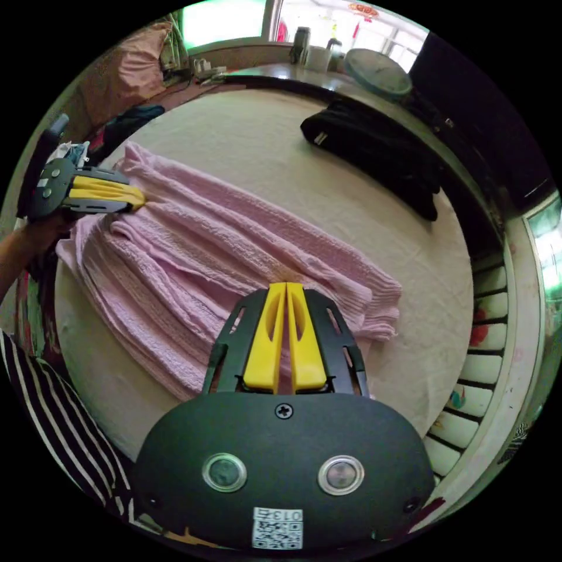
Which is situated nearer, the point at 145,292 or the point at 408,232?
the point at 145,292

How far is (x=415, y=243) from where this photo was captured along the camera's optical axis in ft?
0.705

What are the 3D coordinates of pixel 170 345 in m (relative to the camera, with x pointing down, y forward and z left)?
(0.061, 0.138, 0.114)

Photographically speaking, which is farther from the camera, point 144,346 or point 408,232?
point 408,232

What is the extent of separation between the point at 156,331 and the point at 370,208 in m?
0.324

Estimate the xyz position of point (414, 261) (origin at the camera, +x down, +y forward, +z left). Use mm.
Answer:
(-37, 208, -208)

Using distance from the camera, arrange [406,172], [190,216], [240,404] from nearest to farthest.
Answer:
1. [240,404]
2. [190,216]
3. [406,172]

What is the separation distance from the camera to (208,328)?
13.9 centimetres

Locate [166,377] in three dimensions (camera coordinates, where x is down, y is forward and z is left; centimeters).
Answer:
(9.9, 13.4, 12.5)

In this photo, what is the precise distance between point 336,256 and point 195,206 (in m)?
0.180

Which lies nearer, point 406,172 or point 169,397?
point 169,397

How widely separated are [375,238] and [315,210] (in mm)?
95

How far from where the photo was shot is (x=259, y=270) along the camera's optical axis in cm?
16.5

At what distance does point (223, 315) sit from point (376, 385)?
0.209 meters

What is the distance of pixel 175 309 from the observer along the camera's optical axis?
0.136 meters

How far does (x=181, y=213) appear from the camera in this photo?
165 millimetres

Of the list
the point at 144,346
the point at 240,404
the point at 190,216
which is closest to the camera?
the point at 240,404

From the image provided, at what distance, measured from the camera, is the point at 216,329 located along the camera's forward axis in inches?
5.64

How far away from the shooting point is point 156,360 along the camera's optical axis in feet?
0.432

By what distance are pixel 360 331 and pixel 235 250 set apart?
0.541 feet

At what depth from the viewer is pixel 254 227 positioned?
0.560ft

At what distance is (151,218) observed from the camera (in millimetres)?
167

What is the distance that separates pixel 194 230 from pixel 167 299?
8.2cm
